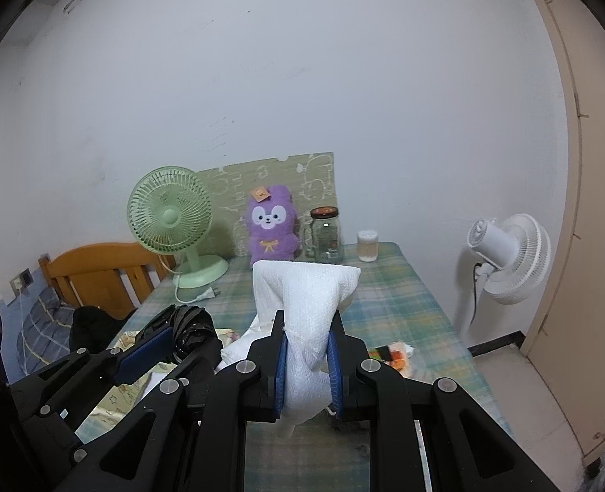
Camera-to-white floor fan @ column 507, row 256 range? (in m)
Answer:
0.537 meters
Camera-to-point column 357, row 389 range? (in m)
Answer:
0.068 meters
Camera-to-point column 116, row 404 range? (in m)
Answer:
0.220 meters
